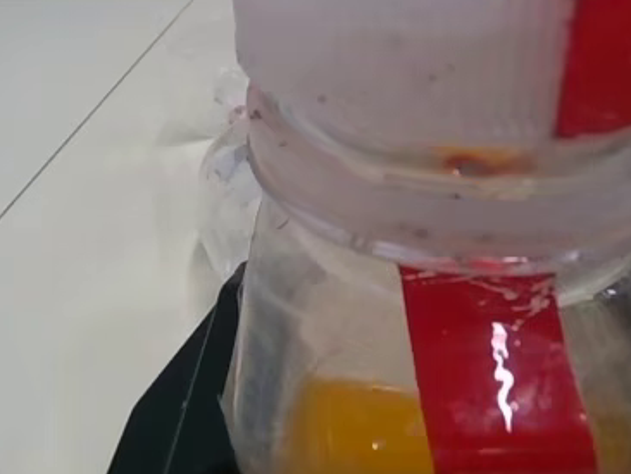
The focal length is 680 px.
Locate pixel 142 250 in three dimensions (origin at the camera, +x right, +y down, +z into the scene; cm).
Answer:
(-7.6, 0.6, 30.8)

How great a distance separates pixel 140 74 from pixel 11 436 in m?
0.284

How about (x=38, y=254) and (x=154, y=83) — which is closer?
(x=38, y=254)

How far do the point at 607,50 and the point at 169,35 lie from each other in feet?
1.609

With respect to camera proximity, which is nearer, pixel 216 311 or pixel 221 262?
pixel 216 311

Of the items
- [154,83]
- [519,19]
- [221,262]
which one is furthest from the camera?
[154,83]

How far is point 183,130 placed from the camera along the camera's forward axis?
392 mm

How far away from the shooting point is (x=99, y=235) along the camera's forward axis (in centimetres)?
32.1

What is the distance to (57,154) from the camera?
38.4 centimetres

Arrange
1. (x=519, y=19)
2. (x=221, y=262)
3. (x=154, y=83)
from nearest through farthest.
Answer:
(x=519, y=19), (x=221, y=262), (x=154, y=83)

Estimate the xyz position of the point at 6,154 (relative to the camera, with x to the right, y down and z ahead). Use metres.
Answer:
(-0.171, -0.046, 0.389)

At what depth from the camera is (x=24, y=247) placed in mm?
319

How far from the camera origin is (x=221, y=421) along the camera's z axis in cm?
6.6

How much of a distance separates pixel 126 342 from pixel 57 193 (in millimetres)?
122

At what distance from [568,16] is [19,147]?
385mm

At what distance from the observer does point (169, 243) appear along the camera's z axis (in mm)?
310

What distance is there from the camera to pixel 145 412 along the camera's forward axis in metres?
0.069

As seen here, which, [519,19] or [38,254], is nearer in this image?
[519,19]

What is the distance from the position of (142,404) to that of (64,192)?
305 millimetres

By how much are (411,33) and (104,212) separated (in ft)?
0.956

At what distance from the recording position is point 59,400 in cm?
24.6

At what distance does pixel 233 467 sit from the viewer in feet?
0.207

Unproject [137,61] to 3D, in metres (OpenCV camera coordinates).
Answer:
(-0.124, -0.123, 0.480)
